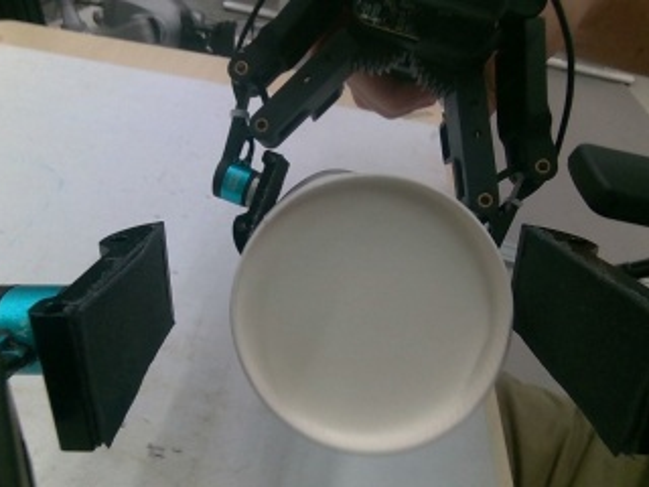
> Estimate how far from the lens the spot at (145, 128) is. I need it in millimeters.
The depth is 389 millimeters.
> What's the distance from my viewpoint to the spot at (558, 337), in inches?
It's roughly 3.4 inches from the lens.
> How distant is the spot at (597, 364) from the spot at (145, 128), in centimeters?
I'd say 39.5 centimeters.
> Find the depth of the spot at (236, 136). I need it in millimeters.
Somewhere near 163 millimeters.
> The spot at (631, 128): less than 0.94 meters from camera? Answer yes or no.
no
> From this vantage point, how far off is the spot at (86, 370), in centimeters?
That's 6.5 centimeters.
